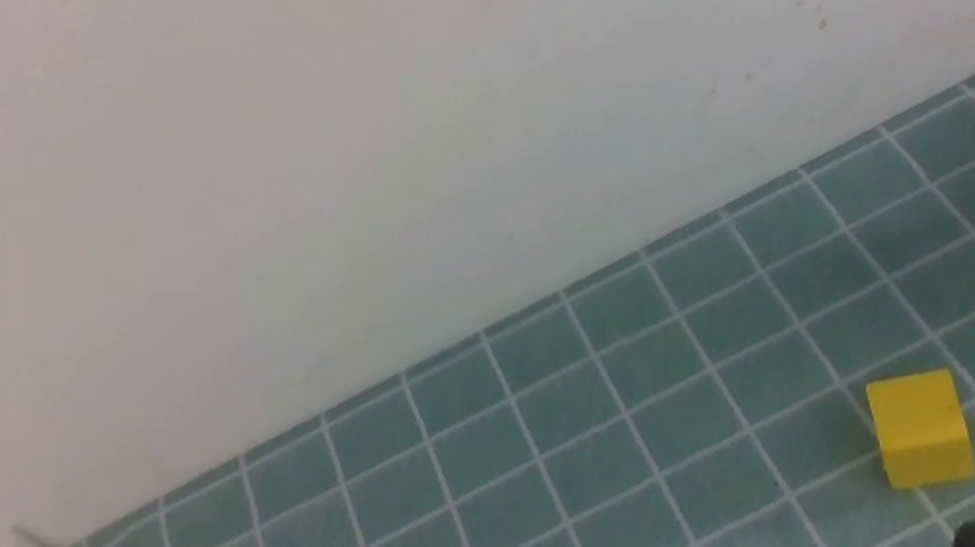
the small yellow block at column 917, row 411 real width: 1.4 inches.
